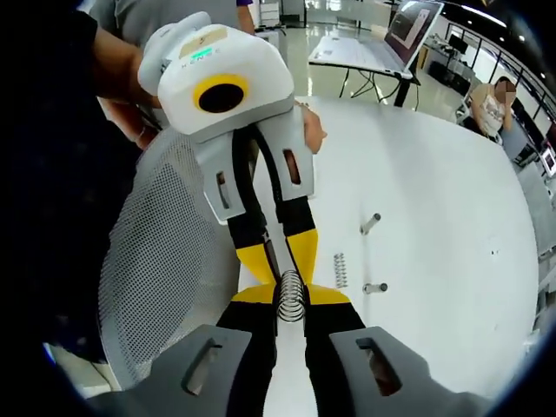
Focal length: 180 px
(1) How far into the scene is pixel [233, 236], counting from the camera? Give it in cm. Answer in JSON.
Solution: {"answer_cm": 12.0}
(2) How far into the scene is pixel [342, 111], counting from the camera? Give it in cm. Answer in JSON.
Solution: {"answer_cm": 42.8}
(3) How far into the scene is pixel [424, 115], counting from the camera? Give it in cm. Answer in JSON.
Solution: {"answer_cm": 43.6}
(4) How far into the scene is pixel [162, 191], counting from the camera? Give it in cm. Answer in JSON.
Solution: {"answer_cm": 19.1}
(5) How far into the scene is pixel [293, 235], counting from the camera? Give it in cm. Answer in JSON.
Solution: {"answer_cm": 11.9}
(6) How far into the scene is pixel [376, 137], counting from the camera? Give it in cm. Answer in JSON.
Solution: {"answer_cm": 37.9}
